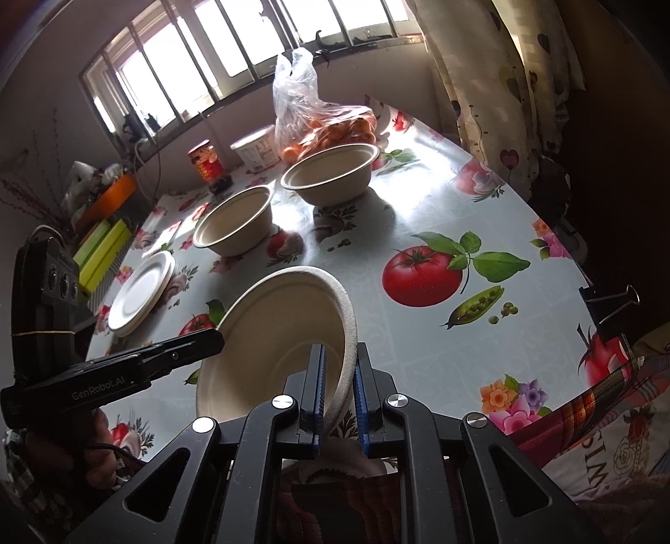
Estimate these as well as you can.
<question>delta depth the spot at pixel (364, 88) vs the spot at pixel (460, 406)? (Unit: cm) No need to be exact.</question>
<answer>44</answer>
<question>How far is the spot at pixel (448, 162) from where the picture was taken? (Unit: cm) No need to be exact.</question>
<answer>31</answer>
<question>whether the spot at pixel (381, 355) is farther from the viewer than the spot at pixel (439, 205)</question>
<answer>no</answer>
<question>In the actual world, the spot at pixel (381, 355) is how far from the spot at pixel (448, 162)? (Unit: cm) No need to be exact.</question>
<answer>29</answer>
